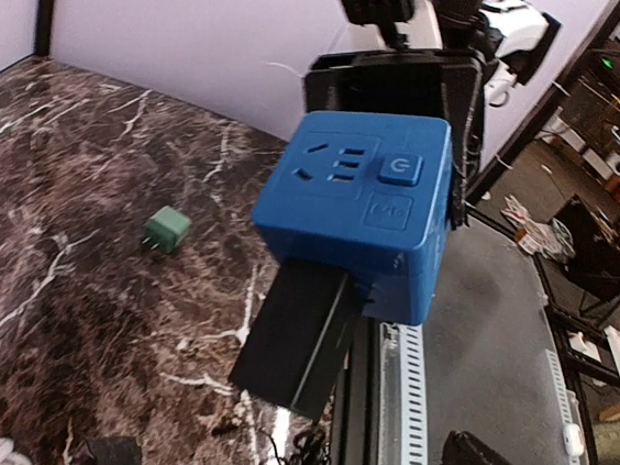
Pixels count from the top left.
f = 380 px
Operator: The blue cube plug at pixel (354, 199) is the destination. Which way should the small green adapter at pixel (166, 228) be pushed: left or right?
Robot: right
Operator: The small green adapter at pixel (166, 228) is the goal; which way does the blue cube plug at pixel (354, 199) move relative to the camera: farther or closer?
Robot: farther
